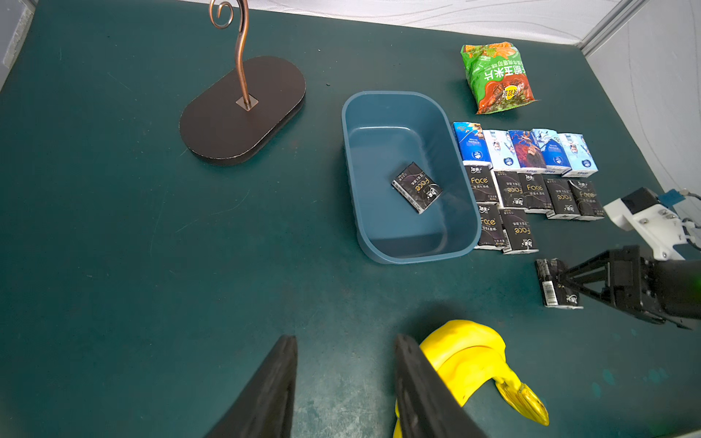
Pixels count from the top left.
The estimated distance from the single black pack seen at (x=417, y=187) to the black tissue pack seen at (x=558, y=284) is 23.4cm.
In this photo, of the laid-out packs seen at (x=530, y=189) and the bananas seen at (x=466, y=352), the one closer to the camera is the bananas.
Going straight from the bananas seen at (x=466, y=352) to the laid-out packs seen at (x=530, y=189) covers 27.5cm.
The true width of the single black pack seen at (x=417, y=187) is 6.2cm.
